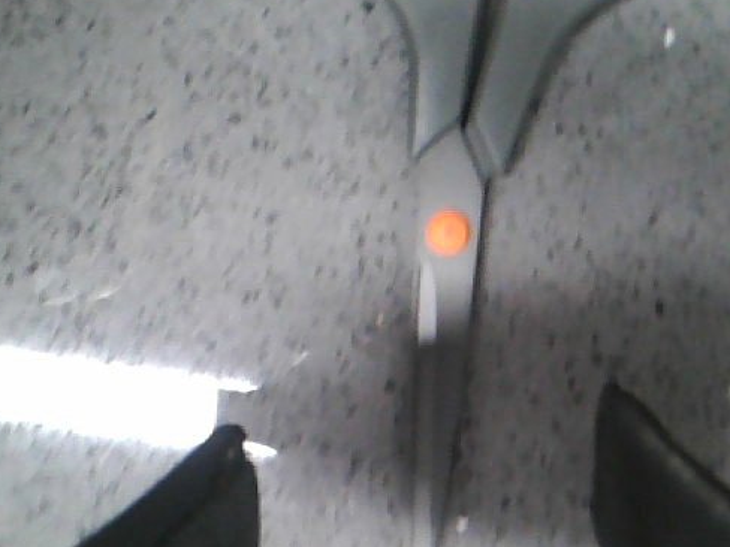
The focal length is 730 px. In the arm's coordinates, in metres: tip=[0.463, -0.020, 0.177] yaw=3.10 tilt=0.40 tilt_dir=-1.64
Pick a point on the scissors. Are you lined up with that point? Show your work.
Scissors: pixel (488, 20)
Spot straight below the gripper: (429, 416)
Gap right in the image: about 0.015 m
Gap up in the image: about 0.093 m
Image right, in the arm's axes = (cos(yaw), sin(yaw)) = (cos(3.10), sin(3.10)) = (-0.999, 0.042)
Image up, in the arm's axes = (-sin(yaw), cos(yaw)) = (-0.042, -0.999)
Move = gap right * image right + gap up * image up = 0.015 * (-0.999, 0.042) + 0.093 * (-0.042, -0.999) = (-0.019, -0.092) m
Goal = tip + move = (0.463, -0.020) + (-0.019, -0.092) = (0.444, -0.112) m
Length of the move = sqrt((-0.019)^2 + (-0.092)^2) = 0.094 m
Lined up (within 0.02 m)? 0.094 >= 0.02, so no
